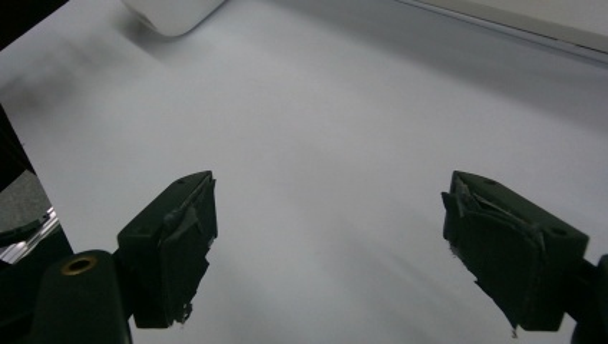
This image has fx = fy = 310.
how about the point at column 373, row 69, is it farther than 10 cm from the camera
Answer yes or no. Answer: Yes.
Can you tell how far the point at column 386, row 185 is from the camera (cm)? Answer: 17.8 cm.
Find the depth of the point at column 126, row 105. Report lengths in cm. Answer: 27.4 cm.
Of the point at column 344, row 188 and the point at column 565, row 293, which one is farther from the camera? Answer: The point at column 344, row 188.
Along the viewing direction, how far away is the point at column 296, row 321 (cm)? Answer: 15.8 cm.
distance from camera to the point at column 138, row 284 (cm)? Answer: 6.5 cm.
